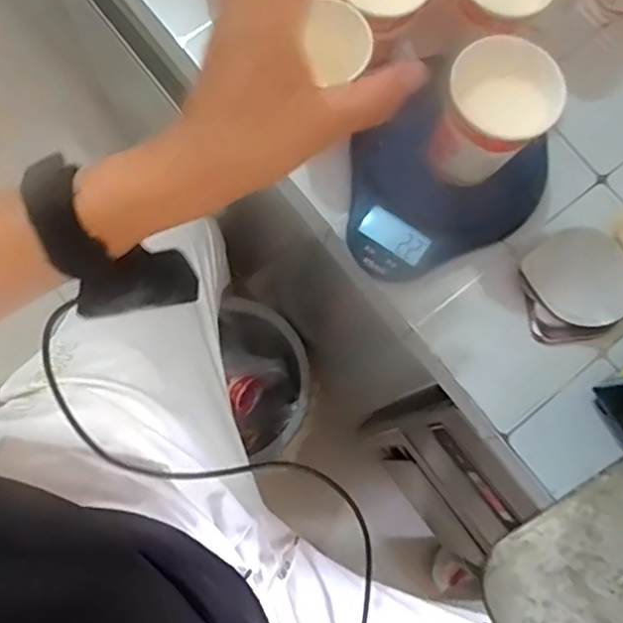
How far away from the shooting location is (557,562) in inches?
11.95

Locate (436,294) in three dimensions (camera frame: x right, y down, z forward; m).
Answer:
(0.092, -0.013, 0.464)

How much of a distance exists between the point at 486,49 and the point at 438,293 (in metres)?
0.171

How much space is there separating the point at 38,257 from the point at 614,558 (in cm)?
32.7

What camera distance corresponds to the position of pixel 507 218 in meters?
0.467

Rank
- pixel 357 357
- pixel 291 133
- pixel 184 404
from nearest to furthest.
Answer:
1. pixel 291 133
2. pixel 184 404
3. pixel 357 357

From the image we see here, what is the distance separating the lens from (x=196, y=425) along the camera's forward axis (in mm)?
567

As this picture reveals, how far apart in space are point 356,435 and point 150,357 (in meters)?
0.489

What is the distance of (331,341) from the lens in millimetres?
1015

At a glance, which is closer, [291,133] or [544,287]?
[291,133]

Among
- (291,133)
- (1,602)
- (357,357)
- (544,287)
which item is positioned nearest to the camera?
(1,602)

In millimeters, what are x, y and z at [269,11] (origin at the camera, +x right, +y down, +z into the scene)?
(-18, -129, 265)

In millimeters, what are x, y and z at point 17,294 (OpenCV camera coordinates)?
(-162, -10, 340)

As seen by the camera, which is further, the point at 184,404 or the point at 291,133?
the point at 184,404

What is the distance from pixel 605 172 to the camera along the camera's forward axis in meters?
0.500

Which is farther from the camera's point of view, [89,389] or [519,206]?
[89,389]

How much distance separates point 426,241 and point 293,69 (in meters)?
0.208

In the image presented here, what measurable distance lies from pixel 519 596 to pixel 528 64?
29.4cm

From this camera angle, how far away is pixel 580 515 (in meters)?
0.309

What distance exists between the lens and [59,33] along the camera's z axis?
1574 mm

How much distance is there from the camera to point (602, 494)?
0.310 metres

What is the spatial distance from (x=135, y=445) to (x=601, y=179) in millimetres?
442

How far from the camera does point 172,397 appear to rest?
572mm
